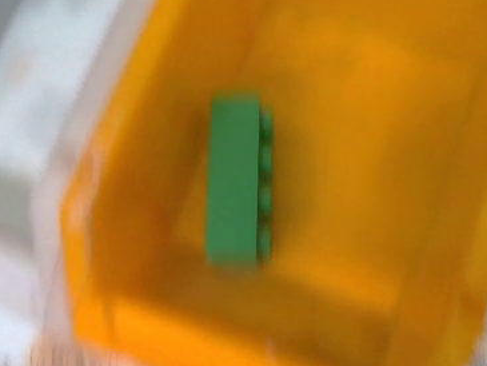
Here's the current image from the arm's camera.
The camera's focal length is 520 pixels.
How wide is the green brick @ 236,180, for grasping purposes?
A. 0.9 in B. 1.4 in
A. 0.9 in
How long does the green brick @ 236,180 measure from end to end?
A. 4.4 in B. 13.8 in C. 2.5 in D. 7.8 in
C. 2.5 in
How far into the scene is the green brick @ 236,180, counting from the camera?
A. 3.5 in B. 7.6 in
B. 7.6 in
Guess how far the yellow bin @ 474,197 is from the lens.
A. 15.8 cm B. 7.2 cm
A. 15.8 cm
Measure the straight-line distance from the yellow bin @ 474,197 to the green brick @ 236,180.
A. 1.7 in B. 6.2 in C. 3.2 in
C. 3.2 in
